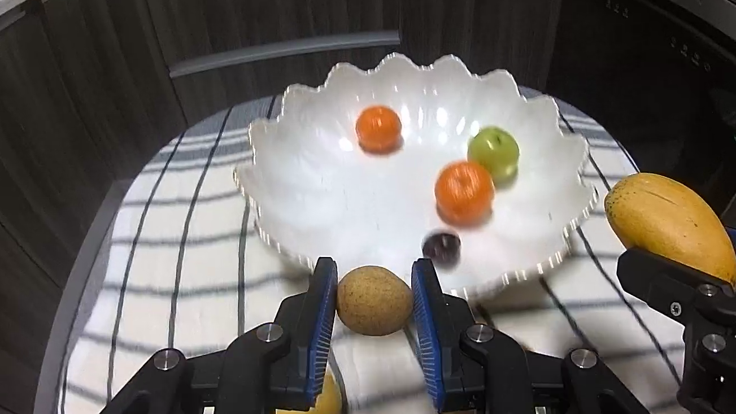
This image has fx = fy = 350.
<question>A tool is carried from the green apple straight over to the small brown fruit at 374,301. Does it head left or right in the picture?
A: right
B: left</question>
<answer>B</answer>
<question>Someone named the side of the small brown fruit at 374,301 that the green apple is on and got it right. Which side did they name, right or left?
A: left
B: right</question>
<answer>B</answer>
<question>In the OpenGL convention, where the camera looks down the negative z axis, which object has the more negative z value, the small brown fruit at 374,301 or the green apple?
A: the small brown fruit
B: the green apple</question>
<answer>B</answer>
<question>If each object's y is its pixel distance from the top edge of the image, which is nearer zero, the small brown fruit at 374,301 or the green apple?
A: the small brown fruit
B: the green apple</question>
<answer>B</answer>
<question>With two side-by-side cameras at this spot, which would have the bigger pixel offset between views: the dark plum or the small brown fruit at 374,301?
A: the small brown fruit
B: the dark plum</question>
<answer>A</answer>
